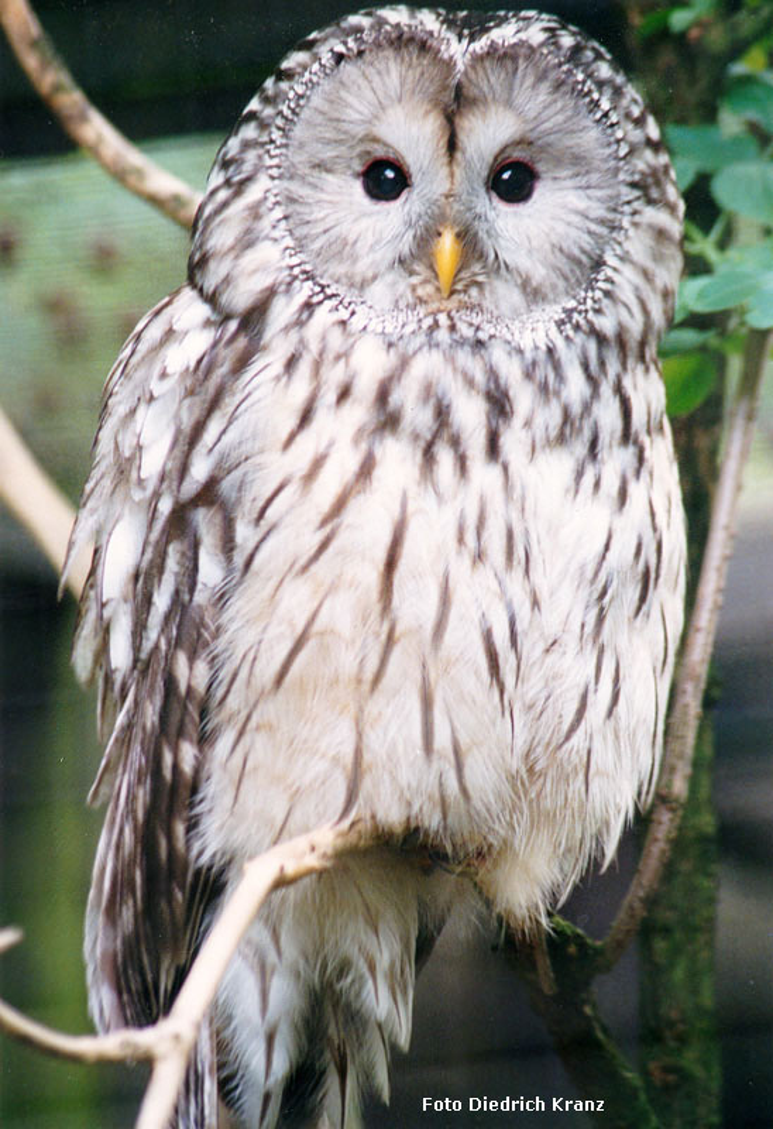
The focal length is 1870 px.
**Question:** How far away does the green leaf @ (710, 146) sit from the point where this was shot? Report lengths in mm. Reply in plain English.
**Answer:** Estimated at 687 mm.

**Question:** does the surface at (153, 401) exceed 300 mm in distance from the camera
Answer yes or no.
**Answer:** yes

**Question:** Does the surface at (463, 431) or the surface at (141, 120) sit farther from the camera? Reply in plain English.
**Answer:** The surface at (141, 120), I'd say.

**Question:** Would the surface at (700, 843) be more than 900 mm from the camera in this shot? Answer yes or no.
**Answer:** no

